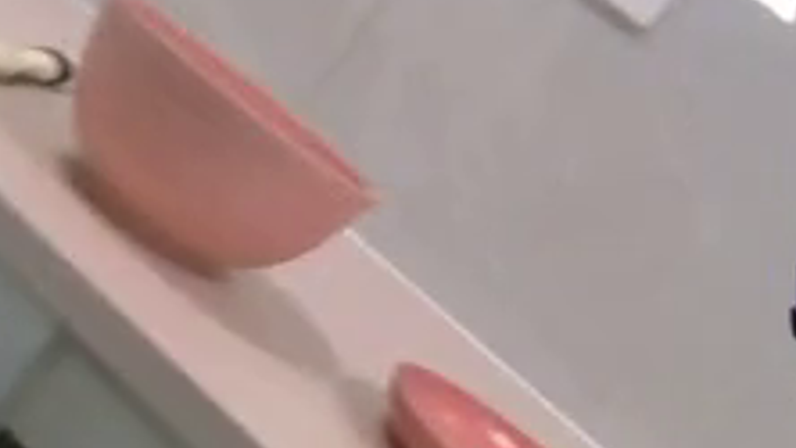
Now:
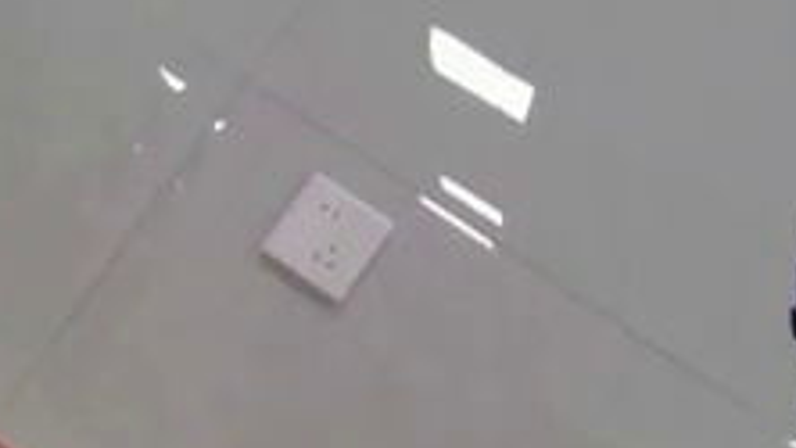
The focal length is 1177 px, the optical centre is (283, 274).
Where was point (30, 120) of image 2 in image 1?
out of view
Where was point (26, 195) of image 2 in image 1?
out of view
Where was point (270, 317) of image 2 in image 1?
[566, 42]
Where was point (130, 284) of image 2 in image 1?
[415, 3]
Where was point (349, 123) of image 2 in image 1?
out of view
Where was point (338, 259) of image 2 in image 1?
out of view
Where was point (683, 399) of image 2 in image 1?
out of view
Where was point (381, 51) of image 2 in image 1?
out of view
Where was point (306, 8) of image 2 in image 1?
out of view
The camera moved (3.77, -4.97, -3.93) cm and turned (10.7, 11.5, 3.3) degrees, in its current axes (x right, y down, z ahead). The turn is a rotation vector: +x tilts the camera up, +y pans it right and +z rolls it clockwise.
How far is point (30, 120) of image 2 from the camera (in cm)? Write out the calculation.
Same point in image 1: out of view, so can't triangulate
Estimated depth ≈ 108.5 cm
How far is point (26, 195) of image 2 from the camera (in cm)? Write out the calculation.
Same point in image 1: out of view, so can't triangulate
Estimated depth ≈ 107.2 cm
